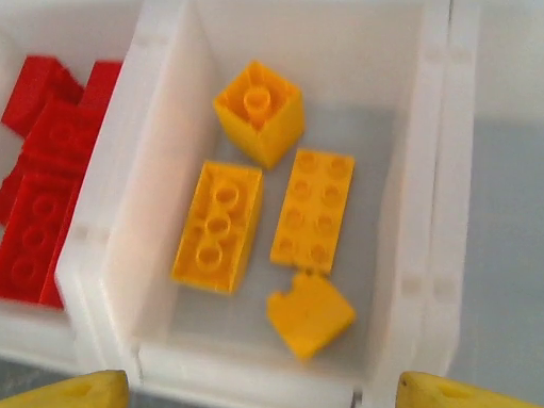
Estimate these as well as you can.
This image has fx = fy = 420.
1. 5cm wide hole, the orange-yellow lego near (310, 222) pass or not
Yes.
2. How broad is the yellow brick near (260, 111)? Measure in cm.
4.6cm.
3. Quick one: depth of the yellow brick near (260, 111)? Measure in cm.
20.0cm.
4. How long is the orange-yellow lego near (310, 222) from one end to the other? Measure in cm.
6.3cm.
